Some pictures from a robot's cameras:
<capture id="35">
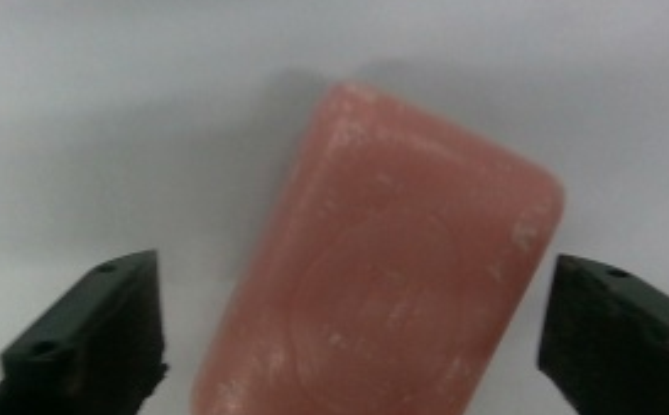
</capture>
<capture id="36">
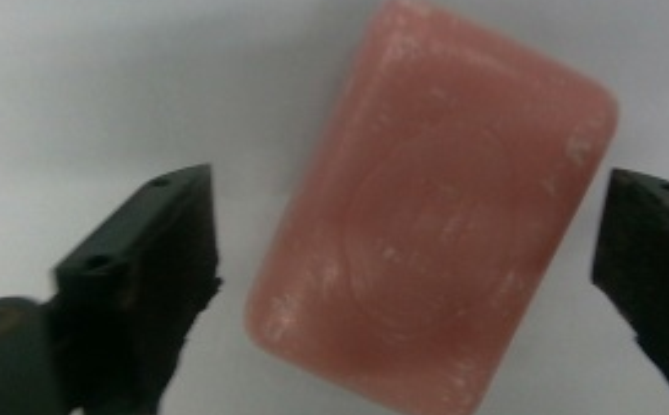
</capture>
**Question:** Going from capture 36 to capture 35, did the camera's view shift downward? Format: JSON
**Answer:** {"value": "no"}

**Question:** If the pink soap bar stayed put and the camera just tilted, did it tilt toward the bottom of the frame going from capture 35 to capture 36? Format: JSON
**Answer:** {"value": "yes"}

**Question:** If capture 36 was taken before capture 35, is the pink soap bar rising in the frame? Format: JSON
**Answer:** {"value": "no"}

